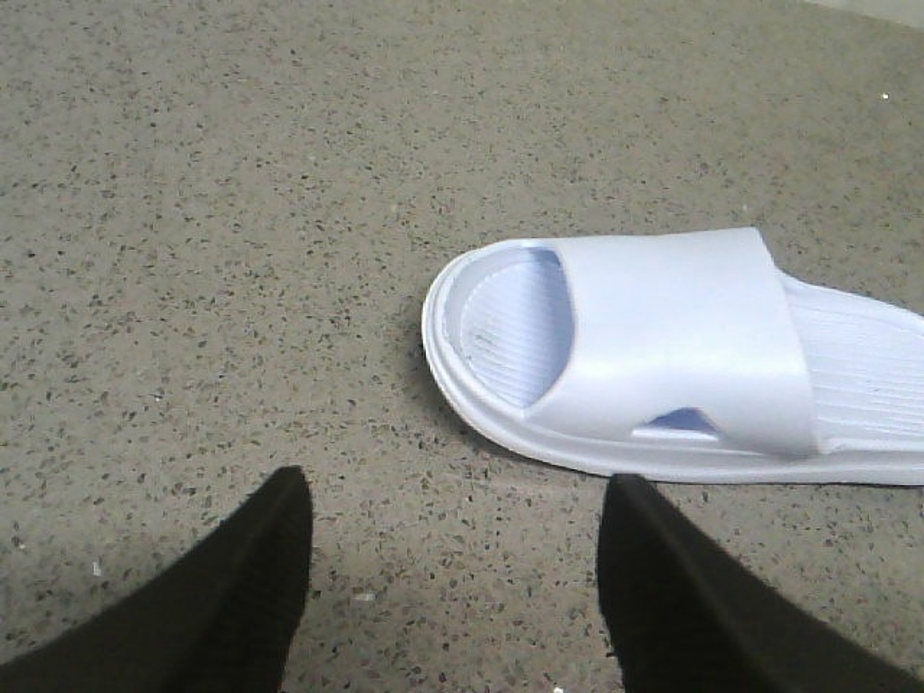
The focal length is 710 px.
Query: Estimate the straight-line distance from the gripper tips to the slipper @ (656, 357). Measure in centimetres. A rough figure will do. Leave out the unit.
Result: 14
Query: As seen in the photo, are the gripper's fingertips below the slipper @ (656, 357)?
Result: yes
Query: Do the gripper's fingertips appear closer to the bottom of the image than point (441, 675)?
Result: no
